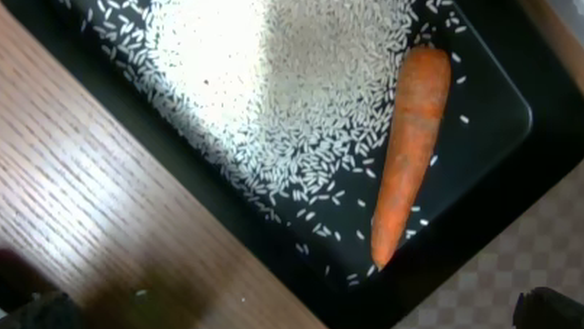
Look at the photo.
sensor-to-carrot at pixel (409,148) distance: 25.9 cm
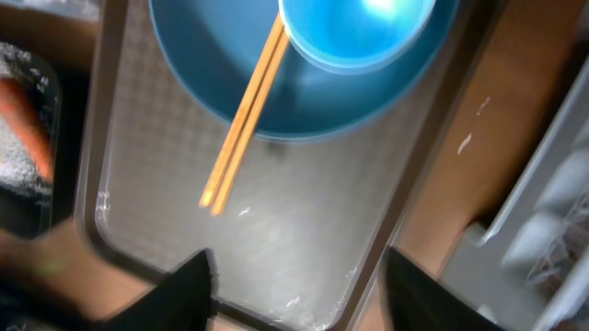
sensor-to-light-blue cup at pixel (358,33) distance: 22.0 cm
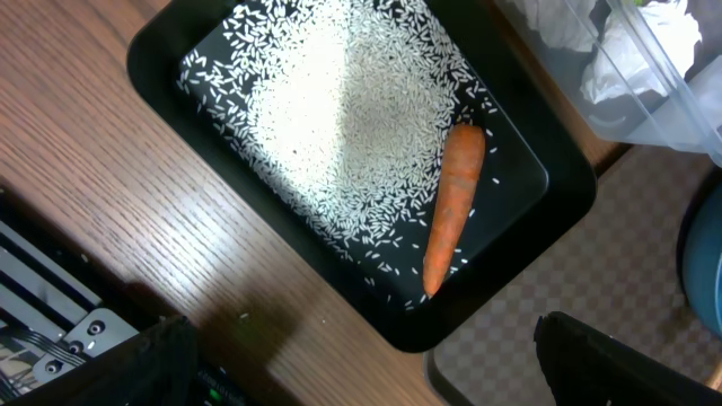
sensor-to-black tray at pixel (530,169) distance: 28.7 cm
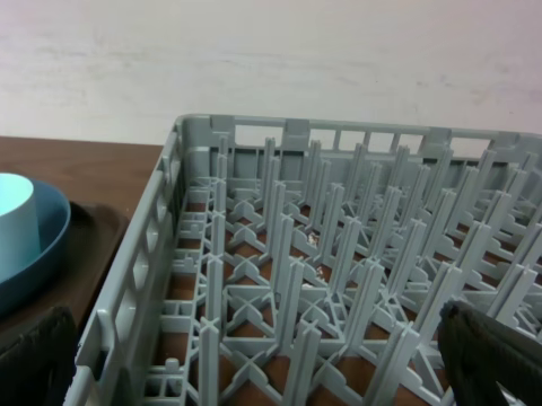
sensor-to-spot at (368,388) distance: 25.3 cm
